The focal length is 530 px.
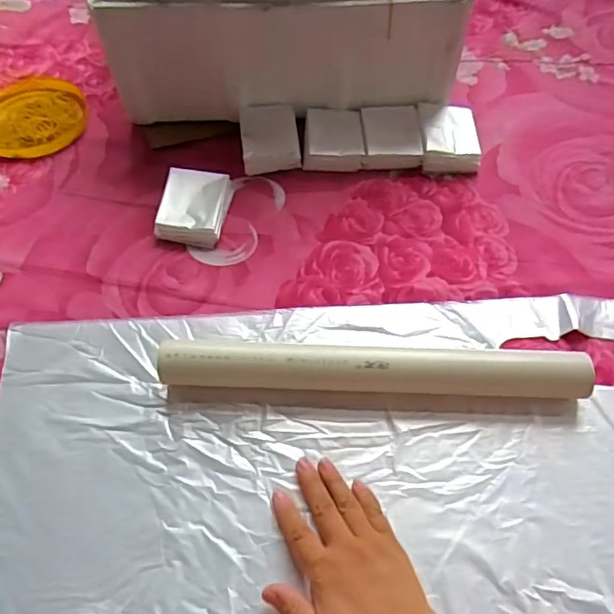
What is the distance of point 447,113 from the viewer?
61.1 centimetres

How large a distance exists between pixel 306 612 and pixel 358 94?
0.527 meters

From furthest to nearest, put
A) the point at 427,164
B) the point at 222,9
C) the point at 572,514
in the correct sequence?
1. the point at 427,164
2. the point at 222,9
3. the point at 572,514

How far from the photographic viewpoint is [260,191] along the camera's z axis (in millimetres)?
588

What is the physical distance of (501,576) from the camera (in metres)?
0.382

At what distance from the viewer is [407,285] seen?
51.7 centimetres

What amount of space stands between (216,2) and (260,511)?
1.552 feet

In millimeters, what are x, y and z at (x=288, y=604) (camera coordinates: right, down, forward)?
(-13, 201, 356)

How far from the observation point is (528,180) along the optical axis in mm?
586

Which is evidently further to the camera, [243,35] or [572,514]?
[243,35]

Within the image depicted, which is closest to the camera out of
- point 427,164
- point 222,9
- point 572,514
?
point 572,514

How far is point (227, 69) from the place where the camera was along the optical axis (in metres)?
0.587

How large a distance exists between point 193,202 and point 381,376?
0.277m

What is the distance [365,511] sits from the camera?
0.395 meters

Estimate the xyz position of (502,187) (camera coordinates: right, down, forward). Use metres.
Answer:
(0.216, -0.132, 0.585)

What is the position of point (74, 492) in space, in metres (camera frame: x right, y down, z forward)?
(-0.186, 0.149, 0.423)

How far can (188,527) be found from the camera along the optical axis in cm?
40.9

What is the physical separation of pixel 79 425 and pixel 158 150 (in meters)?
0.332

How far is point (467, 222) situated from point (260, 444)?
1.040 ft

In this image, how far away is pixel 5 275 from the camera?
21.13 inches

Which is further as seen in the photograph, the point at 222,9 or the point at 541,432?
the point at 222,9

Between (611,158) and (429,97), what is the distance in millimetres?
216

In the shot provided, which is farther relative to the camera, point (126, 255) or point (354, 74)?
point (354, 74)
